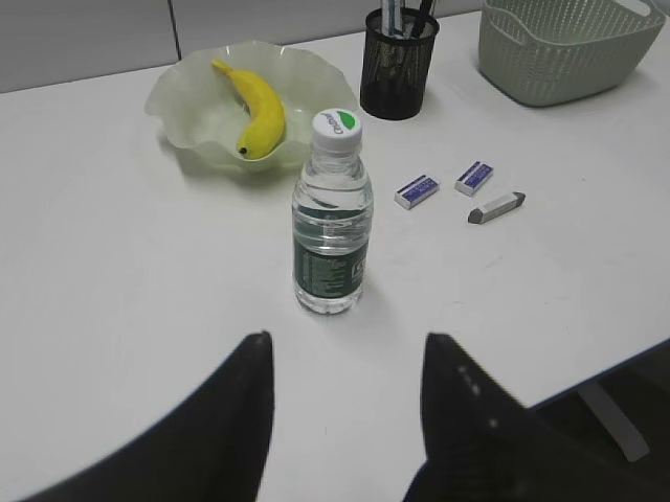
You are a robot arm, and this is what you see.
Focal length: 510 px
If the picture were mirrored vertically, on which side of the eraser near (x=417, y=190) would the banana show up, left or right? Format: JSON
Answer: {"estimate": "left"}
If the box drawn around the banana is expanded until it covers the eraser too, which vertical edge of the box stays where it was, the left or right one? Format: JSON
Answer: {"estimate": "left"}
